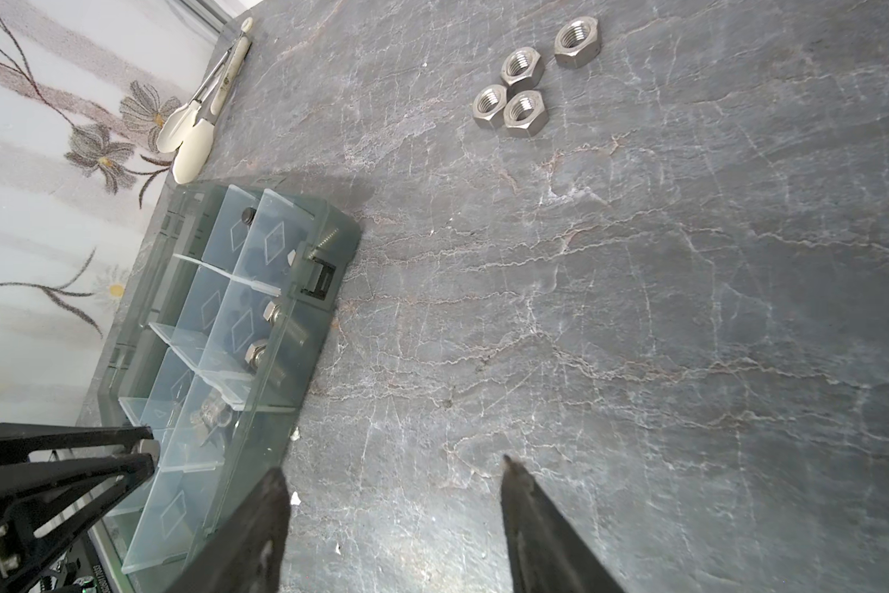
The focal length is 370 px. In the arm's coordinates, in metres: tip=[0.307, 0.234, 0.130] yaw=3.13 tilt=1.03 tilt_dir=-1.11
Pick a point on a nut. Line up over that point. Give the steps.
Nut: at (576, 48)
Spot straight below the gripper: (536, 466)
Gap right in the picture ≈ 0.062 m
Gap up in the picture ≈ 0.209 m
Picture right, in the arm's axes = (cos(yaw), sin(yaw)) = (cos(3.13), sin(3.13)) = (-1.000, 0.012)
Picture up, in the arm's axes = (-sin(yaw), cos(yaw)) = (-0.012, -1.000)
Move = gap right · picture right + gap up · picture up = 0.062 · (-1.000, 0.012) + 0.209 · (-0.012, -1.000) = (-0.065, -0.208) m
Target = tip + move = (0.307, 0.234) + (-0.065, -0.208) = (0.242, 0.026) m
Length of the move = √((-0.065)² + (-0.208)²) = 0.218 m
Lined up before moving (within 0.02 m)? 0.218 ≥ 0.02, so no
